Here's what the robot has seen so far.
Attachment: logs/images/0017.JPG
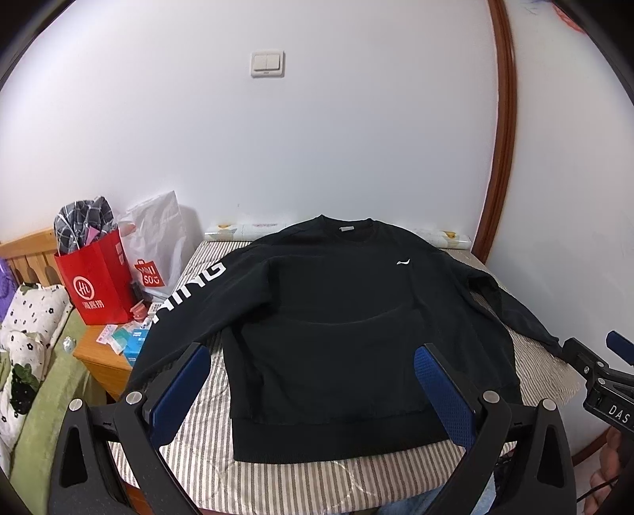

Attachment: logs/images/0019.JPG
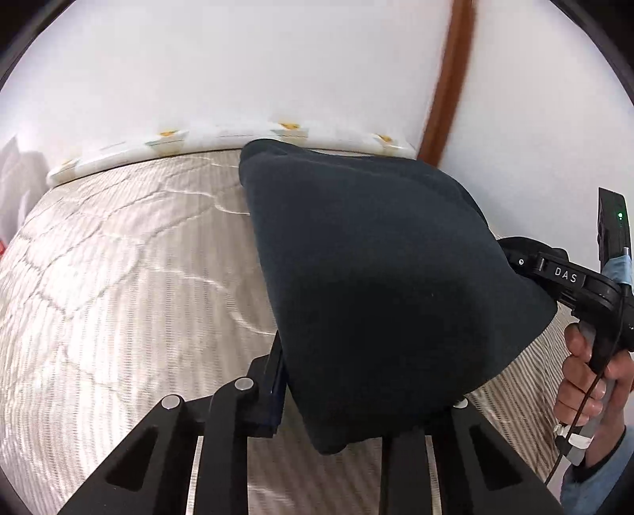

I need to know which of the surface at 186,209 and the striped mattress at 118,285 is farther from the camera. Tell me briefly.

The surface at 186,209, by depth.

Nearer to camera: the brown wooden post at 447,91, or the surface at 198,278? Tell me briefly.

The closer one is the surface at 198,278.

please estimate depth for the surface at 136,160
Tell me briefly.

Maybe 0.321 m.

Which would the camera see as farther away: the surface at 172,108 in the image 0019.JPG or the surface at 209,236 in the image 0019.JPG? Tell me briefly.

The surface at 172,108 in the image 0019.JPG is farther.

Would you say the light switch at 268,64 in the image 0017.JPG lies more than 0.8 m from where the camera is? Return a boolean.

false

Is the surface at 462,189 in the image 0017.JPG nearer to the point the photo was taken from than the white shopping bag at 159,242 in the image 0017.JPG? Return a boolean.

false

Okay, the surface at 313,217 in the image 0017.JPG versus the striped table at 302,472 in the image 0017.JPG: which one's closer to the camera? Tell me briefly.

Pretty sure it's the striped table at 302,472 in the image 0017.JPG.

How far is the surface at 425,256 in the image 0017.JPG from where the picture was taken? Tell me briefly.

Somewhere near 0.644 m.

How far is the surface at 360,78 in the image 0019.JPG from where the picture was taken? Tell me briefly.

About 0.370 m.

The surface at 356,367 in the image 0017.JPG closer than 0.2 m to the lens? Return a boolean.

false

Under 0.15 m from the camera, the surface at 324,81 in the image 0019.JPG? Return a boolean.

false

